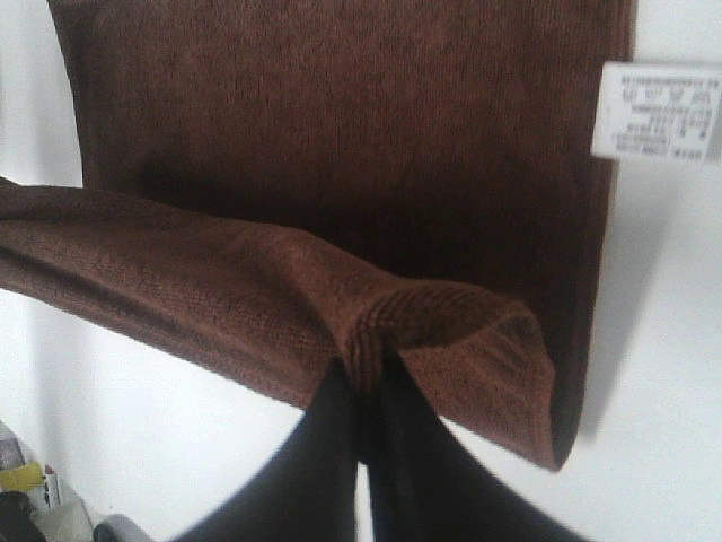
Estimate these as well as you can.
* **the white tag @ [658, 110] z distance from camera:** 6.0 inches
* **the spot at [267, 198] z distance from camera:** 9.8 inches
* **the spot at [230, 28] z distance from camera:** 9.6 inches
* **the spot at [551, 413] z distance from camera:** 7.3 inches
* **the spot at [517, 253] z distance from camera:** 7.2 inches
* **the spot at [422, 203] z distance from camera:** 7.9 inches
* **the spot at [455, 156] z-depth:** 7.5 inches
